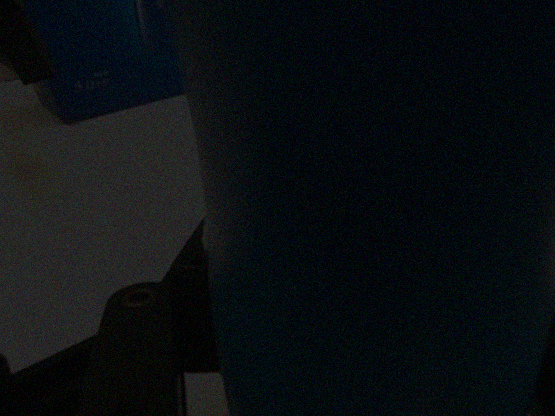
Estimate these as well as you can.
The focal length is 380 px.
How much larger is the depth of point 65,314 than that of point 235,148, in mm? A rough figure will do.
131 mm

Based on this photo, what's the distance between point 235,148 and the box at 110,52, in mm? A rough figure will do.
388 mm

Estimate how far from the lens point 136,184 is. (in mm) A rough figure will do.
274 mm

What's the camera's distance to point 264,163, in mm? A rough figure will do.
45 mm

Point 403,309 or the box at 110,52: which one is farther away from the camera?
the box at 110,52

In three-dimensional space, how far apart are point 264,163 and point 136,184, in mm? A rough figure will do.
249 mm

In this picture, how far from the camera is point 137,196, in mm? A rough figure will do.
260 mm

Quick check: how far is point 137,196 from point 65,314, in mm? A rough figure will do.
99 mm

